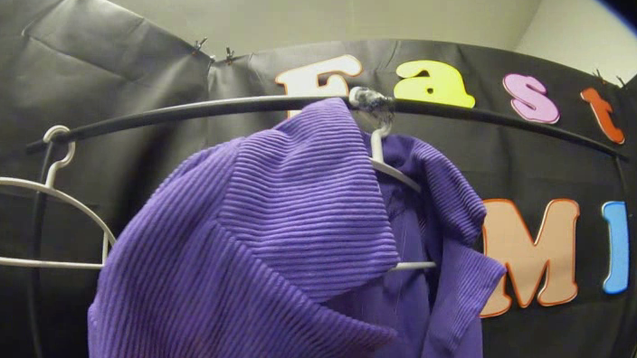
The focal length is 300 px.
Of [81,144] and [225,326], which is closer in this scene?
[225,326]

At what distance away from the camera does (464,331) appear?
0.520 feet

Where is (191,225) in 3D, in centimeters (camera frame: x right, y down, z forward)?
(-5.2, 2.0, 11.0)

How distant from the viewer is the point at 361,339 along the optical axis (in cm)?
10.4

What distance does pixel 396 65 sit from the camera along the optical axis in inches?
31.87

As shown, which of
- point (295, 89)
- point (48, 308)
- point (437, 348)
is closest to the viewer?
point (437, 348)

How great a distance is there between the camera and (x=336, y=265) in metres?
0.108

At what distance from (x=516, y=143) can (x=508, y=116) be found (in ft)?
1.618

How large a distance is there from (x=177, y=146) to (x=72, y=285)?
0.478 metres

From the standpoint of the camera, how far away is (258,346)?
0.331 ft

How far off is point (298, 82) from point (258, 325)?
830mm

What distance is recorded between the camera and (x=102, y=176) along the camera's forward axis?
47.9cm

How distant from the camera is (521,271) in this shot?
0.510 m

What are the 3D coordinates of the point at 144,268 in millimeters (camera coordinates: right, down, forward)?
(-72, 39, 98)

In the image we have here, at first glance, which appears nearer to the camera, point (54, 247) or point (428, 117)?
point (54, 247)

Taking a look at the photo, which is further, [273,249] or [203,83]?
[203,83]

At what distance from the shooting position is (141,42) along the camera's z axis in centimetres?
62.6

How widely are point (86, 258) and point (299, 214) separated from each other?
524 millimetres

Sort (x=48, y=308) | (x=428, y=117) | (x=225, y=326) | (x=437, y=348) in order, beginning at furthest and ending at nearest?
(x=428, y=117) → (x=48, y=308) → (x=437, y=348) → (x=225, y=326)

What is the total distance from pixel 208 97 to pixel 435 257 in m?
0.886

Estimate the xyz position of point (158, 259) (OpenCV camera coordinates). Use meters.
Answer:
(-0.066, 0.035, 0.102)

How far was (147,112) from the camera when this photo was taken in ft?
0.828

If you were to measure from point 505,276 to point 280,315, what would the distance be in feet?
2.064
